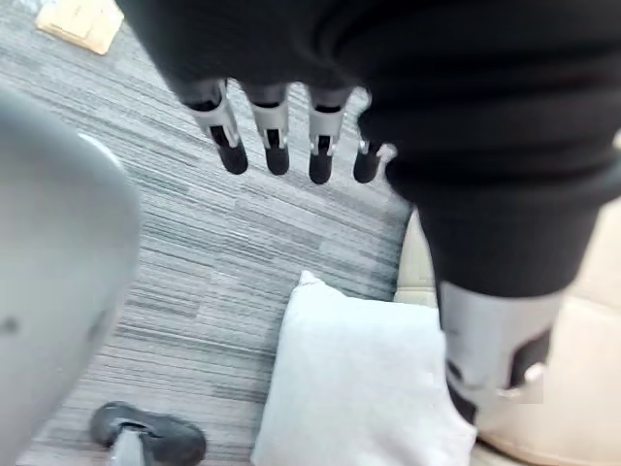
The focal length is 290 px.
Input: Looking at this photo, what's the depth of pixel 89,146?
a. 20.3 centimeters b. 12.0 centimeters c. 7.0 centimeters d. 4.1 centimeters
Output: b.
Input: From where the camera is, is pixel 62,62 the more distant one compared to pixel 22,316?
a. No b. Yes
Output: b.
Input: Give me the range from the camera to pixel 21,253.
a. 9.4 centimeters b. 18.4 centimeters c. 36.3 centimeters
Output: a.
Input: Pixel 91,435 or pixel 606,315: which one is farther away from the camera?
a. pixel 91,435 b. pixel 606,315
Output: a.
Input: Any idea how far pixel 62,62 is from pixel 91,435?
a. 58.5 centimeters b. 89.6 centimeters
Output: a.
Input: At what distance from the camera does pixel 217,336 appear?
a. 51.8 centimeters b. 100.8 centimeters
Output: a.
